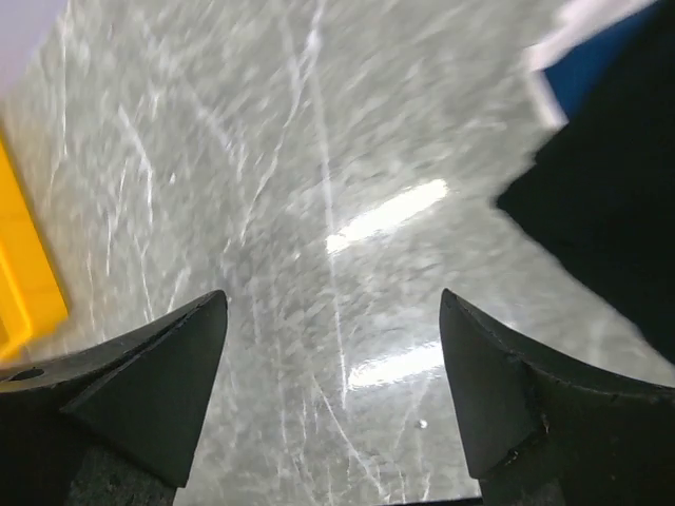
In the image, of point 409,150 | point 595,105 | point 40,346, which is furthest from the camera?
point 40,346

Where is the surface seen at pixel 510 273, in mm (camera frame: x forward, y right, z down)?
(323, 129, 18)

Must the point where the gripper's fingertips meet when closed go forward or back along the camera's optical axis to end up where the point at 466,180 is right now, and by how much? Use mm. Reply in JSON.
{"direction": "forward", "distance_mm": 180}

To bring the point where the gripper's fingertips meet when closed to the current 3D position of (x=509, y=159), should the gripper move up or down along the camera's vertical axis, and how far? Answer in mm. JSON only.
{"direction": "up", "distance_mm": 87}

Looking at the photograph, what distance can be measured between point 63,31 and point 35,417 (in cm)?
67.1

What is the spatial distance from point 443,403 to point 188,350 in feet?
0.989

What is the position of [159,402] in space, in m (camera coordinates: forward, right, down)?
(0.098, -0.044, 0.036)

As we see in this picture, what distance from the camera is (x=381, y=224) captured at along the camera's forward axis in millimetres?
369

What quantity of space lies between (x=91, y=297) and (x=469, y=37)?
0.598 m

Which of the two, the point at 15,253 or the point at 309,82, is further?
the point at 15,253

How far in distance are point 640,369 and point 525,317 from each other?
0.082 metres

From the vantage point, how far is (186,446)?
11.4 centimetres

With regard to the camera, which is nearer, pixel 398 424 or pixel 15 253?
pixel 398 424

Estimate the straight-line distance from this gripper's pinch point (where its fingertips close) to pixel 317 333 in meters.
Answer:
0.279

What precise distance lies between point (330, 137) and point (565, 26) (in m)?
0.199

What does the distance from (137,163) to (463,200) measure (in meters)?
0.404

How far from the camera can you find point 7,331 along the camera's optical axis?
72.8 centimetres

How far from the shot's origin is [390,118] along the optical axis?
13.83 inches

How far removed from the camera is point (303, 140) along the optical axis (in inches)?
15.56

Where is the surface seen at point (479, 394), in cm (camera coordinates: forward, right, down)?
(10.4, 3.4, 3.6)

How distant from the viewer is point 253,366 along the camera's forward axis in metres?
0.468

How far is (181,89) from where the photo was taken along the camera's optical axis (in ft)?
1.512

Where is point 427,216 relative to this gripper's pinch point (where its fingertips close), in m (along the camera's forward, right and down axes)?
(0.199, 0.074, -0.047)

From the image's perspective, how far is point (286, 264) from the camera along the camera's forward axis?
1.395ft

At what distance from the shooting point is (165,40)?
0.463 m

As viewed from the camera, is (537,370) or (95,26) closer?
(537,370)

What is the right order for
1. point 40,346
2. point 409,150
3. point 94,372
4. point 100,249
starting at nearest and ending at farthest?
1. point 94,372
2. point 409,150
3. point 100,249
4. point 40,346
